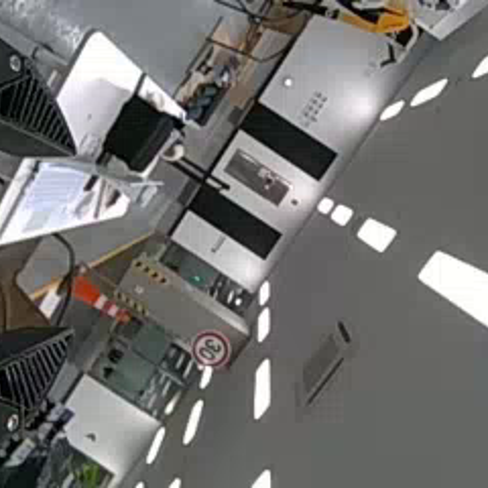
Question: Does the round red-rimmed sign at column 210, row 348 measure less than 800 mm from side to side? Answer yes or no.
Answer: yes

